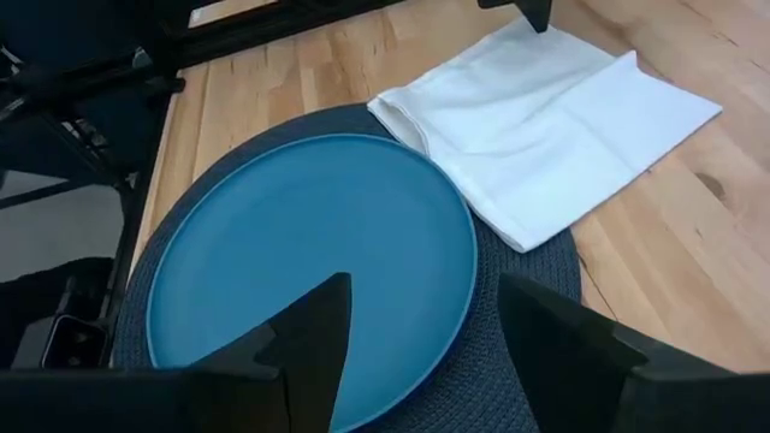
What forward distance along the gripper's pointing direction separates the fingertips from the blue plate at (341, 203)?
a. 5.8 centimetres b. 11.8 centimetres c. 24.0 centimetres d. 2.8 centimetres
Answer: c.
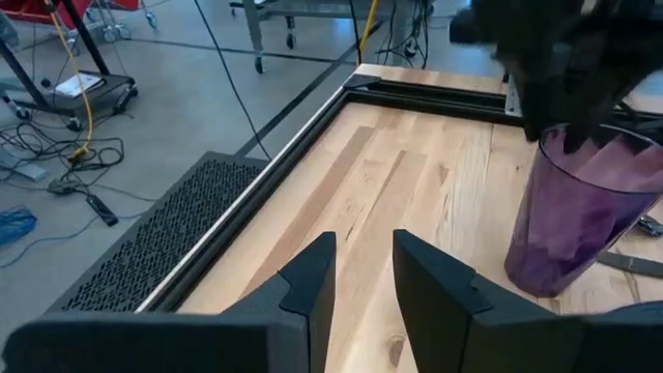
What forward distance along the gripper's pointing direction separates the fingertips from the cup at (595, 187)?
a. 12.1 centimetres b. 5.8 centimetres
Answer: a.
